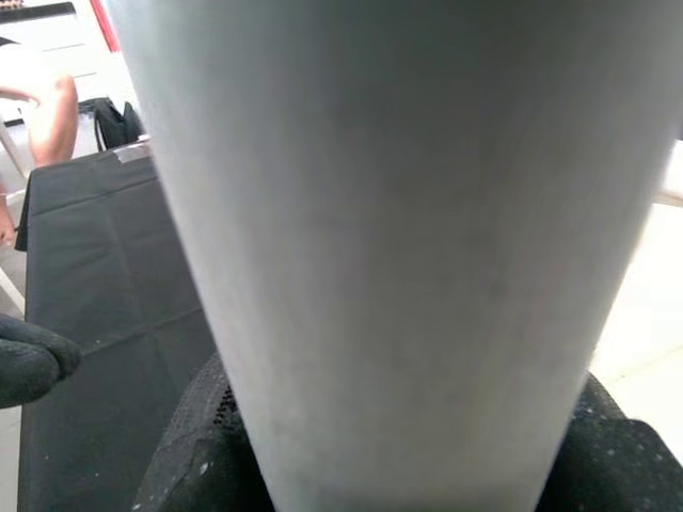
- the leg at (374, 246) depth (from camera) (cm): 4.5
- the surface at (398, 106) distance from viewpoint (cm): 3.9
- less depth (the surface at (10, 394) vs the surface at (271, 216)): surface at (271, 216)
- camera depth of the surface at (66, 484) (cm): 29.7
- the surface at (519, 94) depth value (cm): 3.9
- est. distance the leg at (374, 246) to the surface at (158, 356) (cm): 38.6
- real distance the surface at (271, 216) to the surface at (10, 394) (cm): 12.3
- which farther the surface at (158, 356) or the surface at (565, 59): surface at (158, 356)
